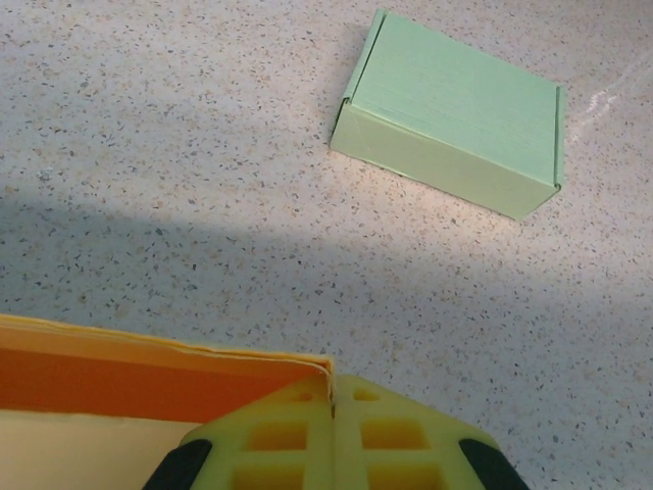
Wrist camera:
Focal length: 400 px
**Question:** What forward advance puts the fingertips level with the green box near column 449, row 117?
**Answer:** 20.1 centimetres

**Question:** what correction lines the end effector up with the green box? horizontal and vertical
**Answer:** right 7.6 centimetres, up 3.4 centimetres

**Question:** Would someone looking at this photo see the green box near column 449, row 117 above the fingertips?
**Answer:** yes

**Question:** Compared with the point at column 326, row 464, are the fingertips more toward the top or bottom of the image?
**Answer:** top

